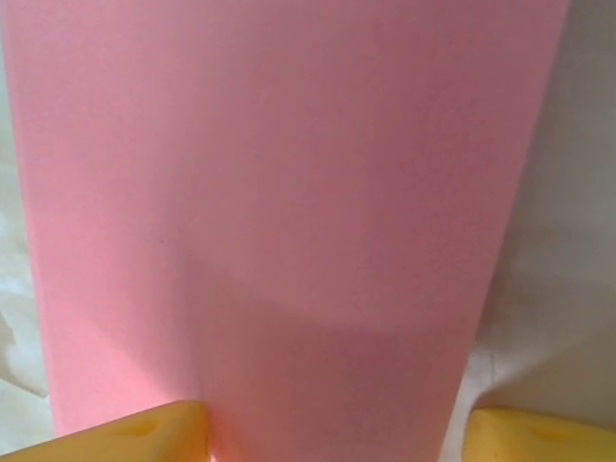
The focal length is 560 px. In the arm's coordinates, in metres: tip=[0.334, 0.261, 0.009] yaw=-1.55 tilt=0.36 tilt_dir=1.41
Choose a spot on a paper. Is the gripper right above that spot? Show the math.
Paper: at (287, 126)
Spot straight below the gripper: (347, 426)
Gap right in the image: about -0.008 m
Gap up in the image: about 0.051 m
Image right, in the arm's axes = (cos(yaw), sin(yaw)) = (cos(-1.55), sin(-1.55)) = (0.021, -1.000)
Image up, in the arm's axes = (-sin(yaw), cos(yaw)) = (1.000, 0.021)
Move = gap right * image right + gap up * image up = -0.008 * (0.021, -1.000) + 0.051 * (1.000, 0.021) = (0.051, 0.009) m
New position = tip + move = (0.334, 0.261) + (0.051, 0.009) = (0.385, 0.270) m
Distance to move = sqrt(0.051^2 + 0.009^2) = 0.052 m
Lined up (within 0.02 m)? 0.052 >= 0.02, so no
